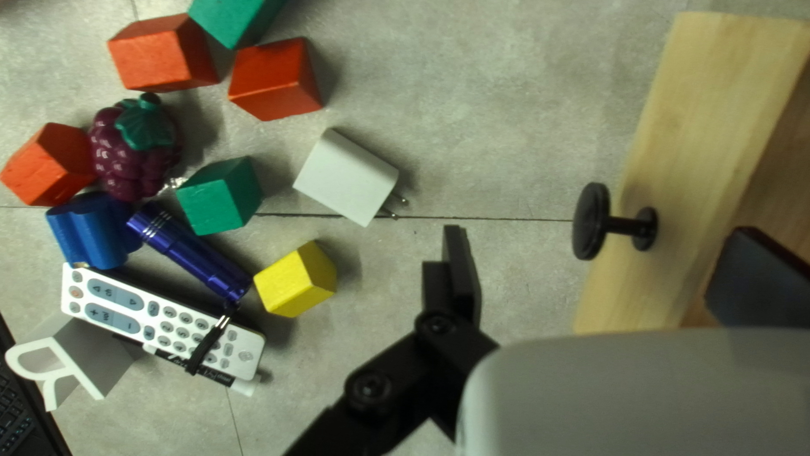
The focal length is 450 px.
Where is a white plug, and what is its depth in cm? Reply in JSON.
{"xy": [347, 179], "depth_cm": 27.1}
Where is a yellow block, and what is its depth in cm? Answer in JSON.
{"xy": [296, 282], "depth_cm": 29.2}
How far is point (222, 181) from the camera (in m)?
0.26
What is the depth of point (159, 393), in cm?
39.7
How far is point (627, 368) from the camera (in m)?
0.07
